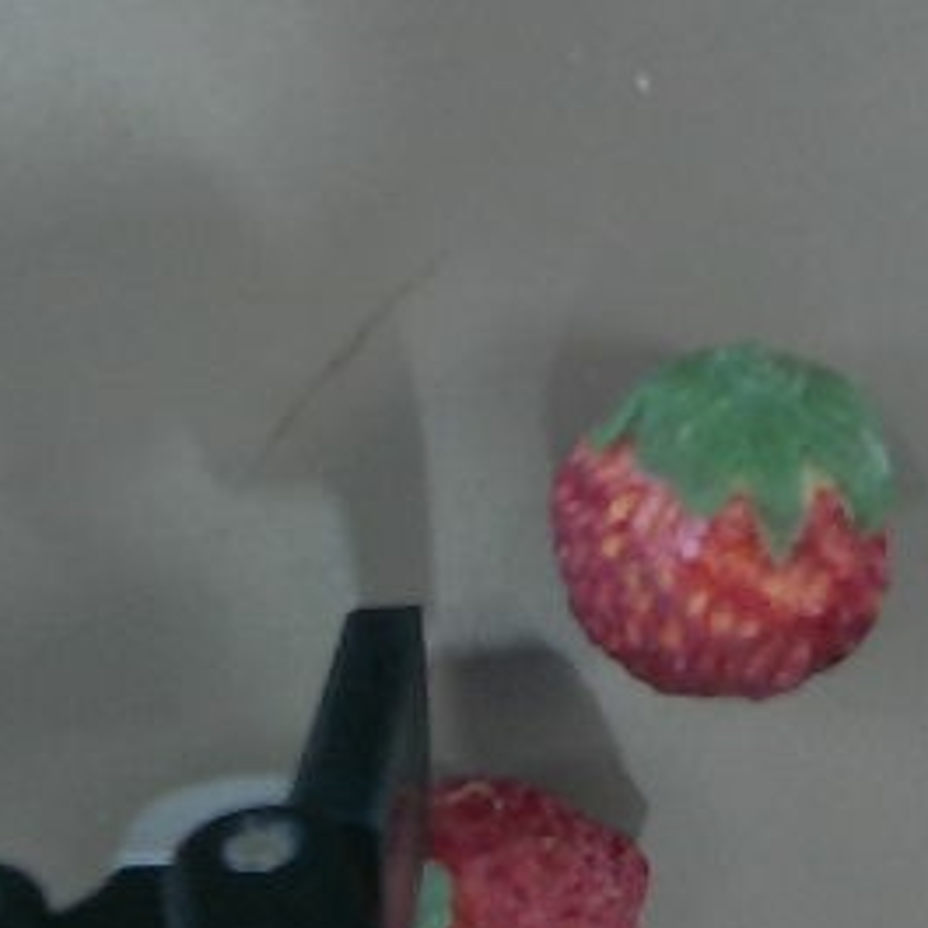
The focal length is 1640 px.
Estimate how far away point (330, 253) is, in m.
0.153
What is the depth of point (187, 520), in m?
0.158
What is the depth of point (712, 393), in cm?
14.7
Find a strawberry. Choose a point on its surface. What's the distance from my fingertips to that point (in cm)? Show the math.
Where the fingertips would meet: pixel (692, 698), depth ≈ 15.9 cm
Strawberry: pixel (723, 548), depth ≈ 14.0 cm
Ahead = object depth - fingertip depth = 14.0 - 15.9 = -1.9 cm
Right of the fingertips ≈ 0.1 cm
Down from the fingertips ≈ -1.7 cm
Total distance = sqrt(ahead^2 + right^2 + down^2) = sqrt((-1.9)^2 + 0.1^2 + (-1.7)^2) = 2.6 cm
